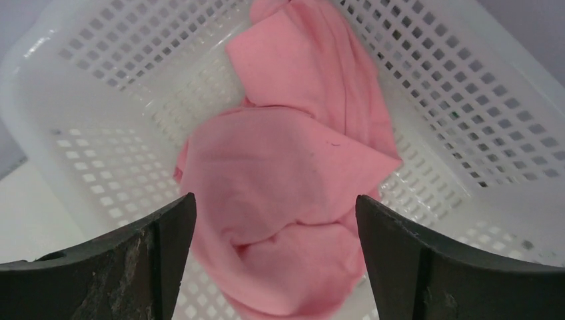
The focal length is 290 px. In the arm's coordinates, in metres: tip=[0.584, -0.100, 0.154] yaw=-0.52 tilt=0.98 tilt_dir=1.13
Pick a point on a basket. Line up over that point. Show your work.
Basket: at (118, 76)
Going straight down, the gripper lands at: (287, 199)
Offset right in the picture ≈ -0.145 m
Offset up in the picture ≈ 0.102 m
Picture right, in the arm's axes = (cos(yaw), sin(yaw)) = (cos(-0.52), sin(-0.52)) = (0.868, -0.497)
Picture up, in the arm's axes = (-sin(yaw), cos(yaw)) = (0.497, 0.868)
Move = offset right * picture right + offset up * picture up = -0.145 * (0.868, -0.497) + 0.102 * (0.497, 0.868) = (-0.075, 0.161) m
Goal = tip + move = (0.584, -0.100) + (-0.075, 0.161) = (0.509, 0.061) m
Length of the move = sqrt((-0.075)^2 + 0.161^2) = 0.178 m
Lined up to begin with (within 0.02 m)? 0.178 >= 0.02, so no
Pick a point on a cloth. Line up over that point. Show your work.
Cloth: at (281, 159)
Going straight down, the gripper lands at: (287, 199)
Offset right in the picture ≈ -0.004 m
Offset up in the picture ≈ 0.030 m
Picture right, in the arm's axes = (cos(yaw), sin(yaw)) = (cos(-0.52), sin(-0.52)) = (0.868, -0.497)
Picture up, in the arm's axes = (-sin(yaw), cos(yaw)) = (0.497, 0.868)
Move = offset right * picture right + offset up * picture up = -0.004 * (0.868, -0.497) + 0.030 * (0.497, 0.868) = (0.011, 0.028) m
Goal = tip + move = (0.584, -0.100) + (0.011, 0.028) = (0.595, -0.072) m
Length of the move = sqrt(0.011^2 + 0.028^2) = 0.030 m
Lined up to begin with (within 0.02 m)? 0.030 >= 0.02, so no
